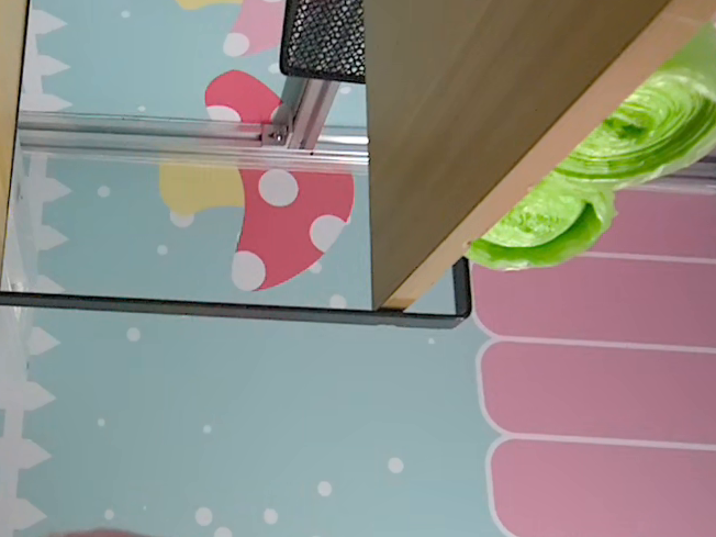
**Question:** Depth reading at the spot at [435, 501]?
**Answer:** Close to 31.4 in.

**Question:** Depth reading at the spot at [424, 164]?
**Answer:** Close to 11.4 in.

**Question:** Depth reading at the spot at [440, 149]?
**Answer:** Close to 10.8 in.

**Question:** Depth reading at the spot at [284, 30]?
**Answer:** Close to 22.2 in.

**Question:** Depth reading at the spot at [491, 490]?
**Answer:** Close to 32.3 in.

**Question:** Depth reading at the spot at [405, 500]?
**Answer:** Close to 31.1 in.

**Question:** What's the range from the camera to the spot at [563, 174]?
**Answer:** It's about 10.6 in away.

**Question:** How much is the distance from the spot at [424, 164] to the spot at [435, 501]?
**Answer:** My estimate is 22.6 in.

